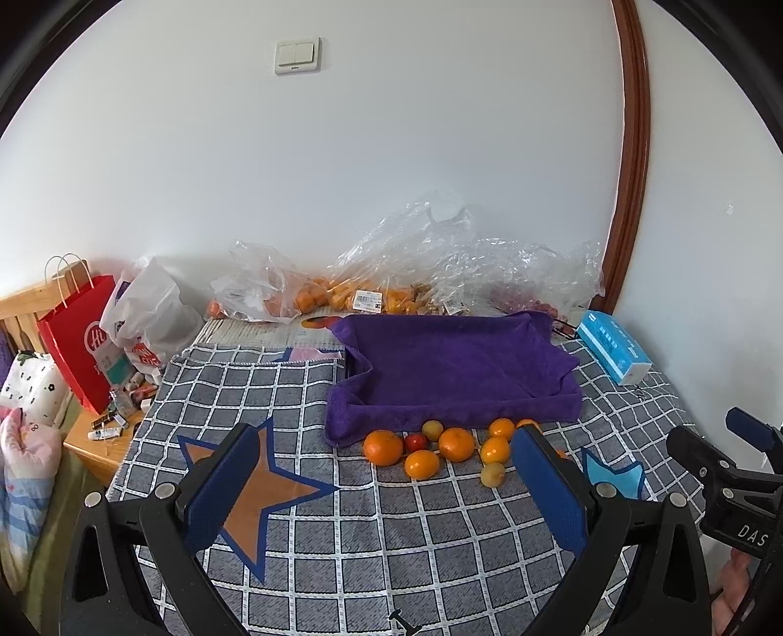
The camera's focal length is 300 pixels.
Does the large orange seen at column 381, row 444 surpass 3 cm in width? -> Yes.
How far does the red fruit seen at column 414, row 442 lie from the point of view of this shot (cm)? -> Around 31.2 cm.
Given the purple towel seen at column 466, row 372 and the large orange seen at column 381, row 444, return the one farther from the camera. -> The purple towel.
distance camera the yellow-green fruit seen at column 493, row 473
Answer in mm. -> Around 274 mm.
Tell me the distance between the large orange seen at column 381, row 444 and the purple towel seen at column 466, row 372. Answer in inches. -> Around 7.6 in.
